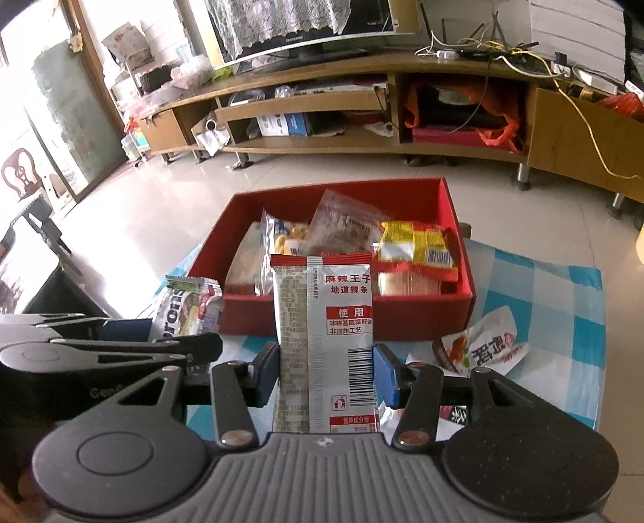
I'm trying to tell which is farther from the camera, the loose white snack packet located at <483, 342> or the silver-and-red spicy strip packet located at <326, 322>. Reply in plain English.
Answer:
When the loose white snack packet located at <483, 342> and the silver-and-red spicy strip packet located at <326, 322> are compared by camera distance, the farther is the loose white snack packet.
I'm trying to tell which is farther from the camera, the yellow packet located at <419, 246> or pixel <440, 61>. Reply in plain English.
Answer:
When the yellow packet located at <419, 246> and pixel <440, 61> are compared by camera distance, the farther is pixel <440, 61>.
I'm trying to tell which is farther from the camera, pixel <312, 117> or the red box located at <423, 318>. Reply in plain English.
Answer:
When pixel <312, 117> and the red box located at <423, 318> are compared by camera distance, the farther is pixel <312, 117>.
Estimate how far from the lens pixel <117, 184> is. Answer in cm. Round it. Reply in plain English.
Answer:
The distance from the camera to pixel <117, 184> is 176 centimeters.
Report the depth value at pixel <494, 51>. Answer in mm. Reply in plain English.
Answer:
Looking through the camera, pixel <494, 51> is about 558 millimeters away.
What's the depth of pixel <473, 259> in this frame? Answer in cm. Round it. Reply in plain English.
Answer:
Along the camera's viewing axis, pixel <473, 259> is 33 centimeters out.
